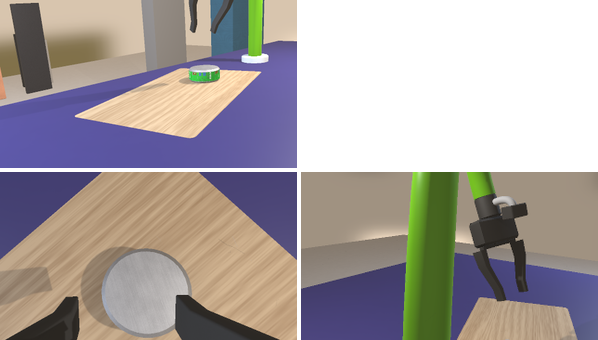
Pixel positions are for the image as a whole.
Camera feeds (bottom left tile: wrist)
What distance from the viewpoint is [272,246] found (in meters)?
0.29

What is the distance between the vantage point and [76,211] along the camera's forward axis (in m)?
0.30

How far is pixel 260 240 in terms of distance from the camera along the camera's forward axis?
0.973 feet

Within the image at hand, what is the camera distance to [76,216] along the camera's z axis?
0.979 ft

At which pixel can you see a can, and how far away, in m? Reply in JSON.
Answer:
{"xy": [144, 292], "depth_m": 0.247}

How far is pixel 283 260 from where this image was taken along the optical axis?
0.29 m

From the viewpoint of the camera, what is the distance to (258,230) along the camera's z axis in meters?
0.30

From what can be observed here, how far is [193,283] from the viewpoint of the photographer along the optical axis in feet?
0.94
